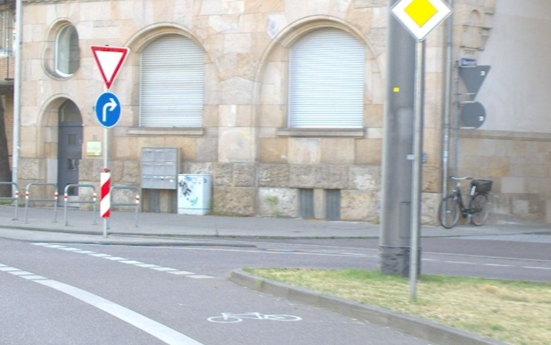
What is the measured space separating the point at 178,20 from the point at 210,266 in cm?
1987

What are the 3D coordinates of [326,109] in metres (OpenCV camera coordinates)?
(1.19, -1.46, 39.39)

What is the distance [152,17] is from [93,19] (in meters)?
2.07

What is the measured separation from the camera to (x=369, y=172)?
3819 cm

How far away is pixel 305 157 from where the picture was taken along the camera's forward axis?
129 ft

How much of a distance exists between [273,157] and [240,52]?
2.66m

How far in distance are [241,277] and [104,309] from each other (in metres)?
4.37

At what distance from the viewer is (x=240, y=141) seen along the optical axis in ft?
133

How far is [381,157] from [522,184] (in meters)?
3.28

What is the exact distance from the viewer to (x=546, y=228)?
3704cm

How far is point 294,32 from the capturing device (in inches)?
1553

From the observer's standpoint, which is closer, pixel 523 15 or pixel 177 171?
pixel 523 15

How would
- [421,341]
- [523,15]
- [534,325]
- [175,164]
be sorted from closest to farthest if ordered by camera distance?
[421,341], [534,325], [523,15], [175,164]

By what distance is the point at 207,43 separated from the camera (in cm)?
4173

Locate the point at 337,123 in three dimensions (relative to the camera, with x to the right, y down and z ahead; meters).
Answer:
(1.43, -1.12, 39.21)

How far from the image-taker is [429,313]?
15049 mm

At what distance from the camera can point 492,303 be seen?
16988 millimetres

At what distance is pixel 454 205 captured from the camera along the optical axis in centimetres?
3662

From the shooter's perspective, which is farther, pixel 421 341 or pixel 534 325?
pixel 534 325

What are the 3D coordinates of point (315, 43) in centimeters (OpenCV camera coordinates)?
(94, -300, 3965)

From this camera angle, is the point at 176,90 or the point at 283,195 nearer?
the point at 283,195

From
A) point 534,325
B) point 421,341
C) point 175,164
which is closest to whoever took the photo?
point 421,341

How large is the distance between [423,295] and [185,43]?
86.0 feet
